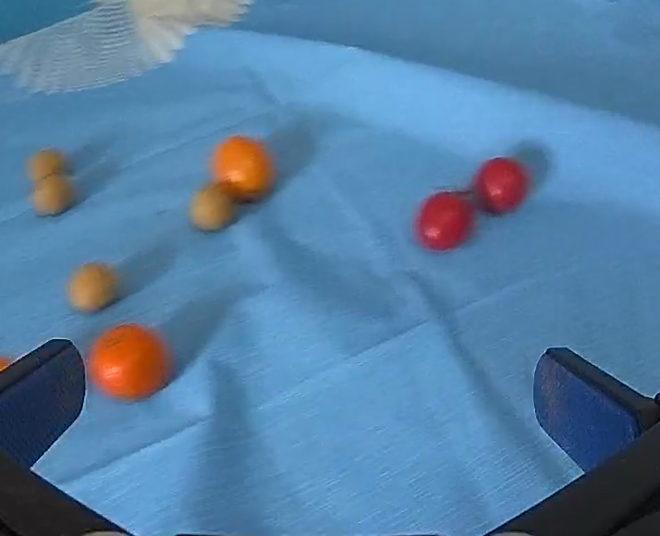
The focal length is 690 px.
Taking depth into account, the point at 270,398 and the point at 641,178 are 9.3 in apart.
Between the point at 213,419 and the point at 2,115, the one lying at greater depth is the point at 2,115.
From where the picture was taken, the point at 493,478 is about 11.0 in away.
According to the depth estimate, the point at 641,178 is 14.4 in from the camera.
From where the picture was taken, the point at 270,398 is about 12.7 in away.
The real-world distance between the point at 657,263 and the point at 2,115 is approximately 19.5 in.
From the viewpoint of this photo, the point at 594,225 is 14.5 in away.
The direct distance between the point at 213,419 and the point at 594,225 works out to 9.0 in.
